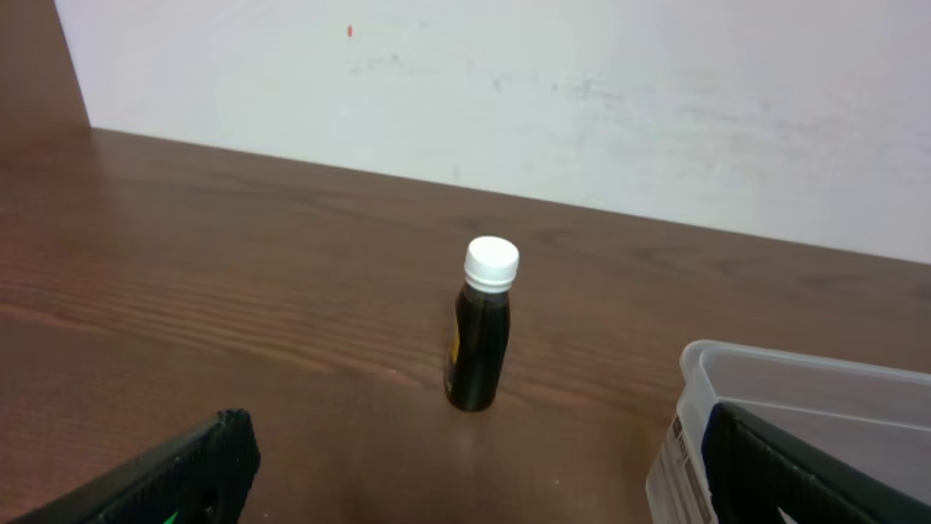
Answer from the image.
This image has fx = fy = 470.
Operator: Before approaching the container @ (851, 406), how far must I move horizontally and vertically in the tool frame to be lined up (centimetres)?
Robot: right by 20, down by 10
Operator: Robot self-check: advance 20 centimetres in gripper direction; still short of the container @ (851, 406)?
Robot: no
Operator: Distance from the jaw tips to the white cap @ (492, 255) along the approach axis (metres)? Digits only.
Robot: 0.17
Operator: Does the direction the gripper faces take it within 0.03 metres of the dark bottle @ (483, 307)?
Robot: no
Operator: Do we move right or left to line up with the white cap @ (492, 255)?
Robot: right
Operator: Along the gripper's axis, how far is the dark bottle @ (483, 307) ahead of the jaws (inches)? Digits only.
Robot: 6
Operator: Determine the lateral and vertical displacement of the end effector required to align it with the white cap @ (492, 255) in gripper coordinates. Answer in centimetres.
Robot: right by 1, down by 4
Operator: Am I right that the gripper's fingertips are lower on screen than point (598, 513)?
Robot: no
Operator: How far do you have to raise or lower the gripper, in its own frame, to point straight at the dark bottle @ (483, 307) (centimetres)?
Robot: down by 7
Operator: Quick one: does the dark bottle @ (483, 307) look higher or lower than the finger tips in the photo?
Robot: higher
